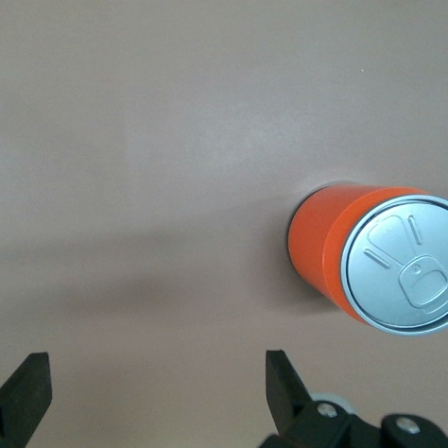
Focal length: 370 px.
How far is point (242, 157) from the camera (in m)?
0.599
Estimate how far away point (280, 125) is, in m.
0.590
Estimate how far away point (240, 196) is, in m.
0.607
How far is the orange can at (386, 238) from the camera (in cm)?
43.8
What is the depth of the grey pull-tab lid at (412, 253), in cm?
44.0
